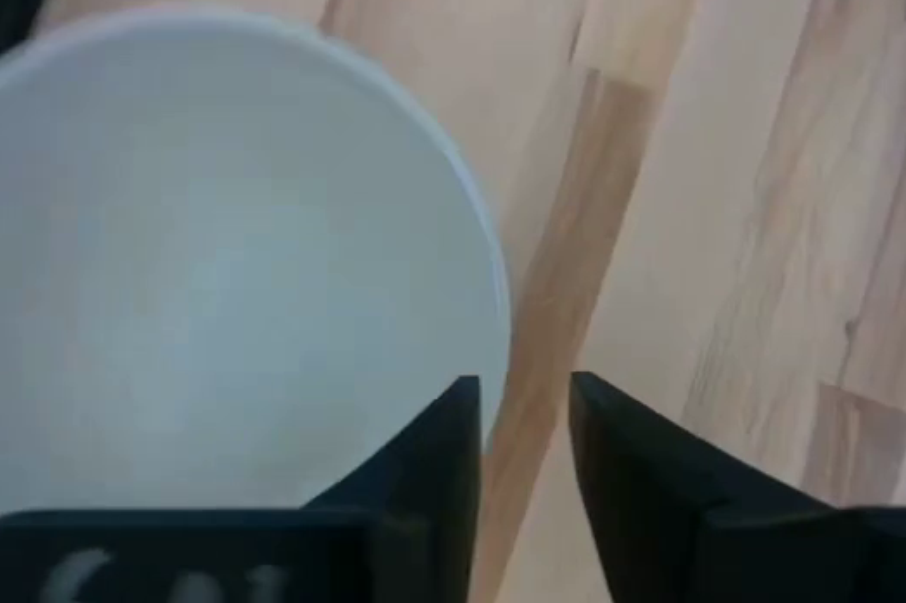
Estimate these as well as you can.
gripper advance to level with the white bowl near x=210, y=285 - 3in
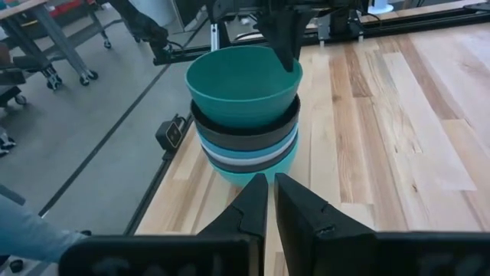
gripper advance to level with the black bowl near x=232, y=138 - 7in
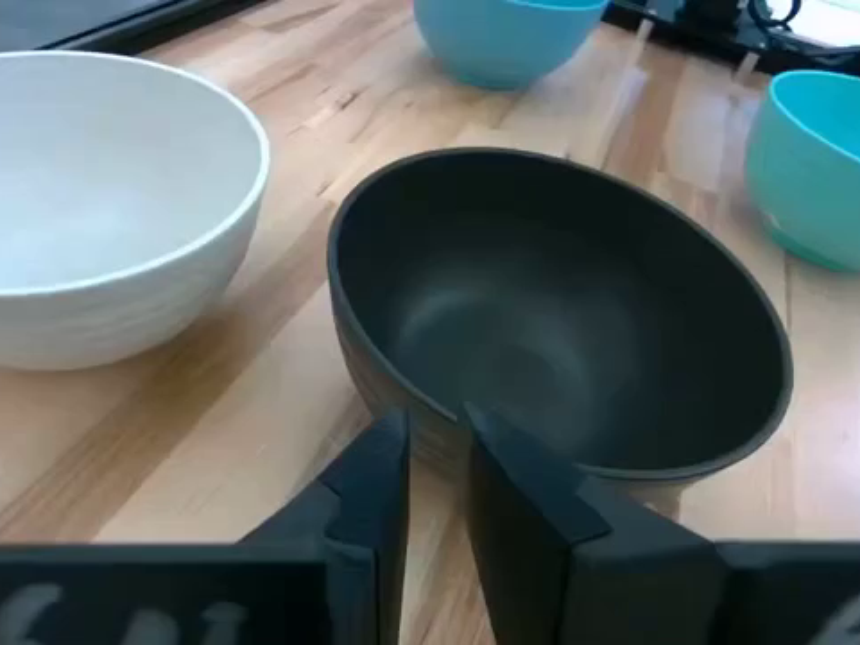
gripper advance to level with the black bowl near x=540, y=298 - 6in
